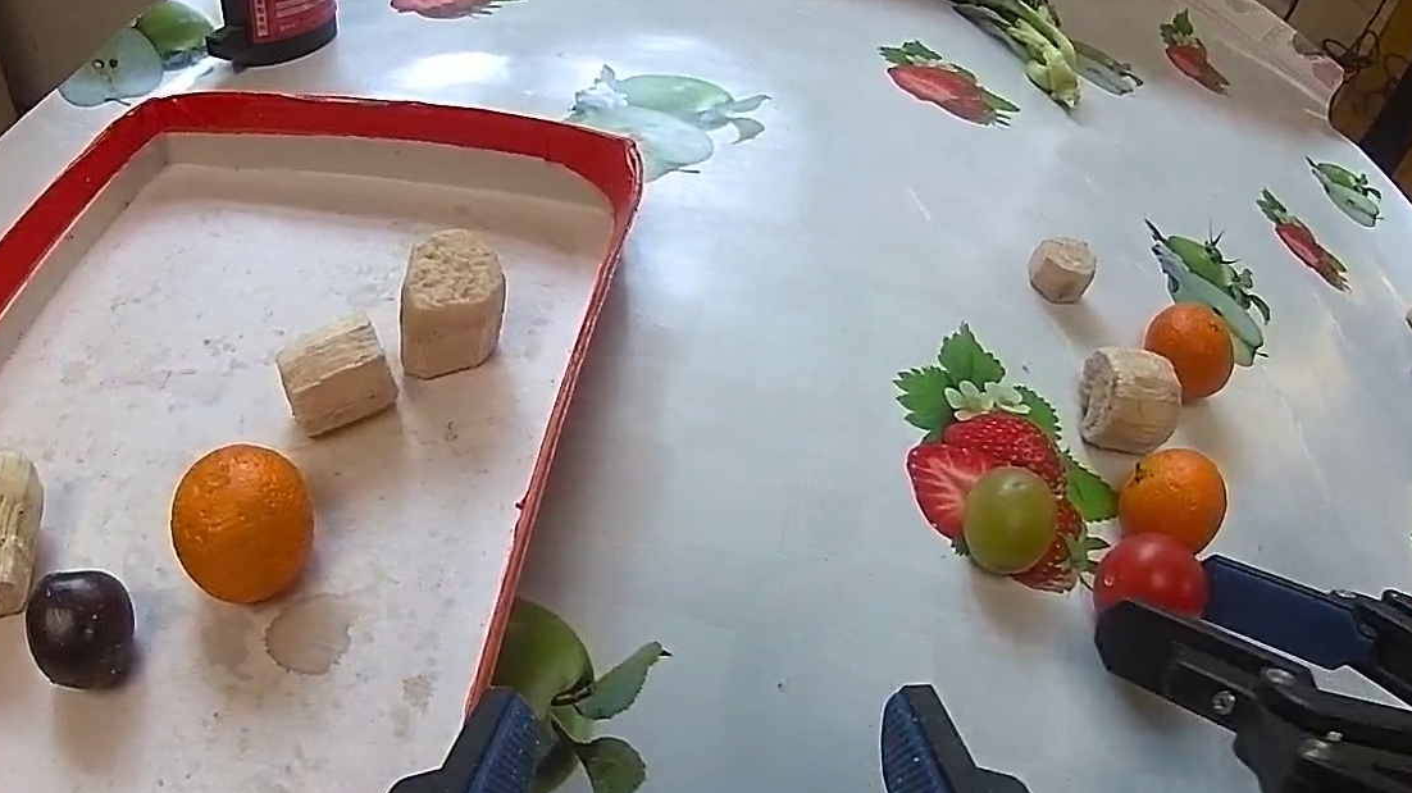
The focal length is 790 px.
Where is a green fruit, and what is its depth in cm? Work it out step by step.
Position in the image: (1012, 511)
Endpoints: (1010, 466), (1010, 573)
Span in the image = 573 − 466 = 107 px
Physical span ≈ 2.7 cm
Depth = focal length × physical span / span in the image = 790 × 2.7 / 107 = 19.9 cm
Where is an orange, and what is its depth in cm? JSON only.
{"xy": [244, 500], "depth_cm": 14.5}
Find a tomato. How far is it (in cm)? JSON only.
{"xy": [1155, 569], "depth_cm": 18.0}
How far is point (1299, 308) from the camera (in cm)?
32.9
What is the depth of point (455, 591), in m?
0.172
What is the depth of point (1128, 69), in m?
0.464
